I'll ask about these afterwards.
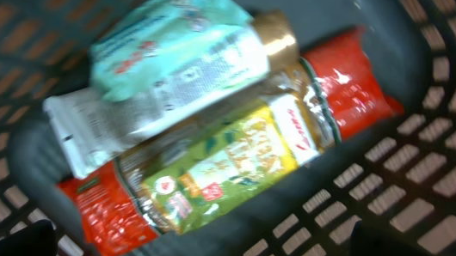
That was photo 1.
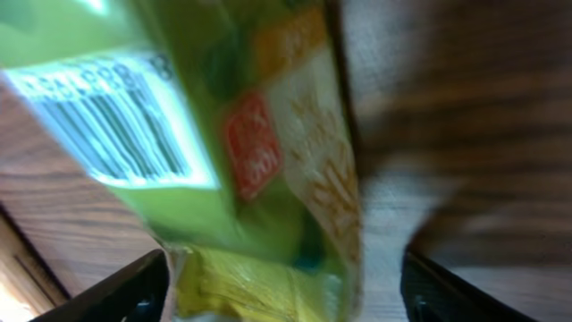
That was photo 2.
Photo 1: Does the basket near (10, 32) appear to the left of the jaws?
yes
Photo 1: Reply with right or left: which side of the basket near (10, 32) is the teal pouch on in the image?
right
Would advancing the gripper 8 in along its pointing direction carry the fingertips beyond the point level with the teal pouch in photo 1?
yes
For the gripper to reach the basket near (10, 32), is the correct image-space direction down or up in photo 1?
up
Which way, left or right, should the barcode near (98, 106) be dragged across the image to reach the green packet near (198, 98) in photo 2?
right
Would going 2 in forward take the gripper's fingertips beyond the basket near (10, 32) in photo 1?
no
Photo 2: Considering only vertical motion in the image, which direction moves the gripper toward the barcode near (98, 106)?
up
